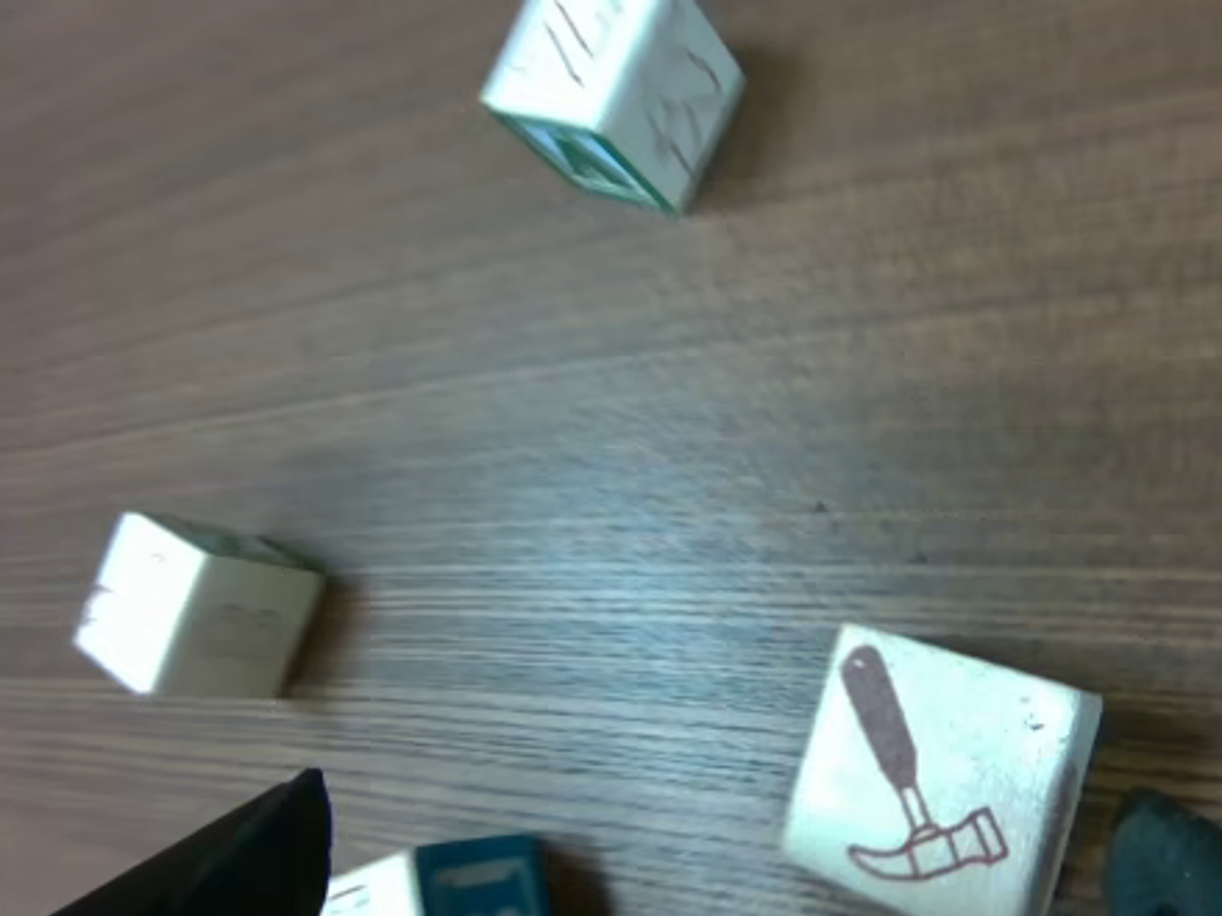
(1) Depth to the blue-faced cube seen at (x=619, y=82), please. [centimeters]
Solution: 15.2
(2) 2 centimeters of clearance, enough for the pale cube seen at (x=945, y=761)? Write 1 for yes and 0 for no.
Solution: 0
